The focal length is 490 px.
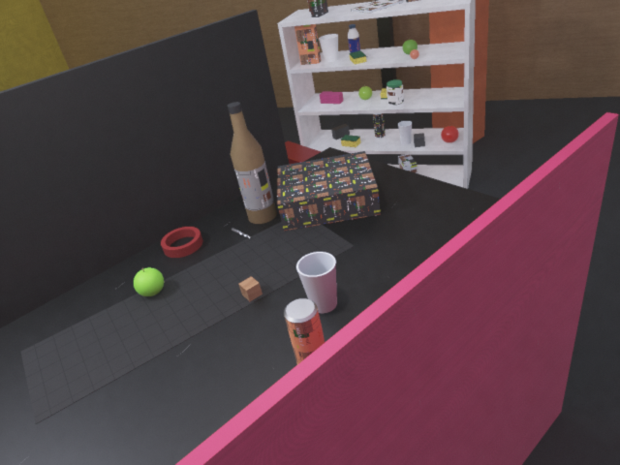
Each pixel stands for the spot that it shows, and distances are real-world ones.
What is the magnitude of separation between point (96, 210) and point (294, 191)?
23.58 inches

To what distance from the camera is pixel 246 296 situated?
1.002m

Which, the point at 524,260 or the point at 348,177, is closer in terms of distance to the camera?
the point at 524,260

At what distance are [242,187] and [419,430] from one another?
2.262 ft

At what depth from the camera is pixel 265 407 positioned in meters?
0.492

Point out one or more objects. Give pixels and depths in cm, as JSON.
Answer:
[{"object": "bottle", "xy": [251, 170], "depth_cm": 115.9}, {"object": "block", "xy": [250, 289], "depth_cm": 98.7}, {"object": "box", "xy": [326, 191], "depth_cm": 116.1}]

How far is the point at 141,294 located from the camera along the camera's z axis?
3.440ft

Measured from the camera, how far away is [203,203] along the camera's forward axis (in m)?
1.616

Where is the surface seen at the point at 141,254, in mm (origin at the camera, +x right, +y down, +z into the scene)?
(-418, 54, 1218)

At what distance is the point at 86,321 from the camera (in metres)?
1.036

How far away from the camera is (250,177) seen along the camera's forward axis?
116.9 cm

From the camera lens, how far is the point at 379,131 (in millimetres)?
2491

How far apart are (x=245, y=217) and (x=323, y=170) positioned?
0.777 ft

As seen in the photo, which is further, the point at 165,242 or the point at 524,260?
the point at 165,242

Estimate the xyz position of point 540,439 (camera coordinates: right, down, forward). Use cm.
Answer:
(61.6, 55.4, 131.2)

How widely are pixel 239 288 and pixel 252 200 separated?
0.257 meters

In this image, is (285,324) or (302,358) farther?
(285,324)

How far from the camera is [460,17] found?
2.398 m
